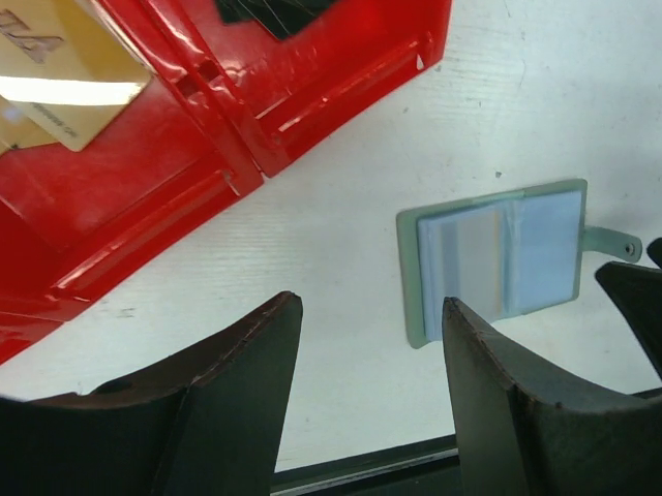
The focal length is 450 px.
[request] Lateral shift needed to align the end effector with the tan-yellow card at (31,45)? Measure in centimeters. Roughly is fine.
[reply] left 16
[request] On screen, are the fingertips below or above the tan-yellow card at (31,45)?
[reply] below
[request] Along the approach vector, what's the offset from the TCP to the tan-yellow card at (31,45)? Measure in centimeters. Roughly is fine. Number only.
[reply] 12
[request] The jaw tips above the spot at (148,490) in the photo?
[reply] yes
